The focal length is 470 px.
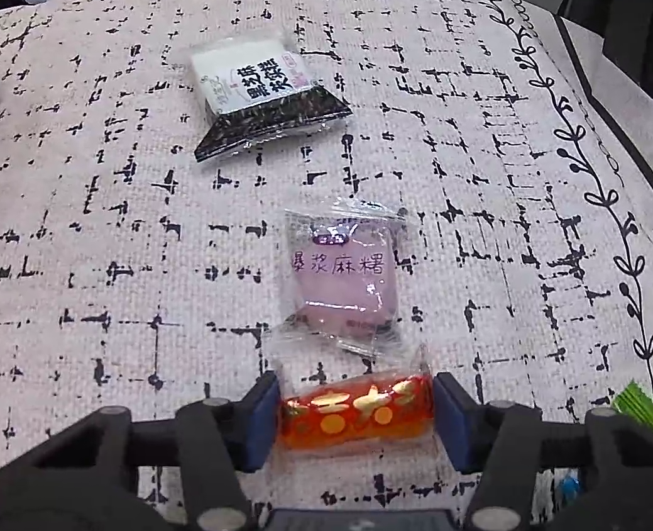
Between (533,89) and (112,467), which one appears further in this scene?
(533,89)

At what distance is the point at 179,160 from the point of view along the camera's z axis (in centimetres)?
20.4

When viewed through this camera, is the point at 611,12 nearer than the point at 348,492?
No

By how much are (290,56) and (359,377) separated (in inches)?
5.86

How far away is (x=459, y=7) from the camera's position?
11.26 inches

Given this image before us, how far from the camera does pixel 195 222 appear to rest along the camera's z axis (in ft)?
0.619

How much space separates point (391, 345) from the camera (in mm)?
171

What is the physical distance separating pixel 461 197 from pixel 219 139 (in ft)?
0.358

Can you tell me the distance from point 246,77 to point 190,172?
0.161 ft

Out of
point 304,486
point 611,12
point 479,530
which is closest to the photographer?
point 479,530

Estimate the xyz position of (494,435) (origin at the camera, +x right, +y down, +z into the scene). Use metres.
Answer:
(0.038, 0.039, 0.097)

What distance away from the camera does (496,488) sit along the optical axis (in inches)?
2.60

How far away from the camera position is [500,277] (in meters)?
0.185

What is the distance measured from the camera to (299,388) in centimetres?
16.4

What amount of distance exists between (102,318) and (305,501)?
0.100 m

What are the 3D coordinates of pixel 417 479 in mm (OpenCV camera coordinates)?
(32, 76, 153)

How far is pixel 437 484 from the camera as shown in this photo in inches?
5.98

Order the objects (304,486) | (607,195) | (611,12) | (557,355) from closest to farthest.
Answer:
(304,486) < (557,355) < (607,195) < (611,12)

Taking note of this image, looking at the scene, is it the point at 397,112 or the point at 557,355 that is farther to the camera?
the point at 397,112

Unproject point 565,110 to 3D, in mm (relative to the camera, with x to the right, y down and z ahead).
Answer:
(134, -89, 231)

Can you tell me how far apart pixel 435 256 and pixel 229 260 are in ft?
0.271

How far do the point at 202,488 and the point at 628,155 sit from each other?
0.283m

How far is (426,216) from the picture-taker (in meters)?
0.195
